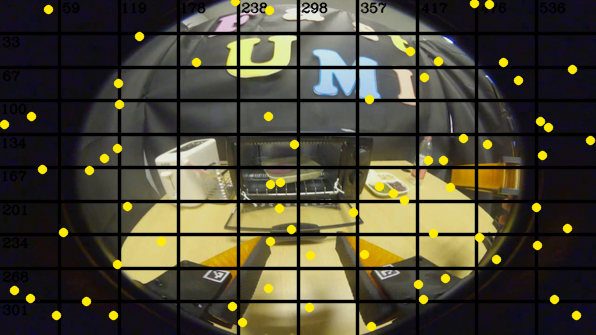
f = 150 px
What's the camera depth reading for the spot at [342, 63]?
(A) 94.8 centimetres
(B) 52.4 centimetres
B
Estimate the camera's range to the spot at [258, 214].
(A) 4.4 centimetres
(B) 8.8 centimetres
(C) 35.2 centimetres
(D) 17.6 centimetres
C
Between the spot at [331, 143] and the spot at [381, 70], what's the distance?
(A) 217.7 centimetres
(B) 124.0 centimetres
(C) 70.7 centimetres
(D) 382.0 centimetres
C
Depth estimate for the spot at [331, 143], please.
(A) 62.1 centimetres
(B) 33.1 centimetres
B
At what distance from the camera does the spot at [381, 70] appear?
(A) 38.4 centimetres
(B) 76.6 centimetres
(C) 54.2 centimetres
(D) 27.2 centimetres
C
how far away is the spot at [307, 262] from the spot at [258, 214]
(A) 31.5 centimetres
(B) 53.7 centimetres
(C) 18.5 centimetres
C
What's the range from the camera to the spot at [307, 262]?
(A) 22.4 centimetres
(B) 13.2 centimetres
A
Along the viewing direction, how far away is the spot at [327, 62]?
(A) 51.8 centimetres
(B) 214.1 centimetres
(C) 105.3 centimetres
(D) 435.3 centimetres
A
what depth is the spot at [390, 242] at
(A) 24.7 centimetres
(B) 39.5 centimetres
A
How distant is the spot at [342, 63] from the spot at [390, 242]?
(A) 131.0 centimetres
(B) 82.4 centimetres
B
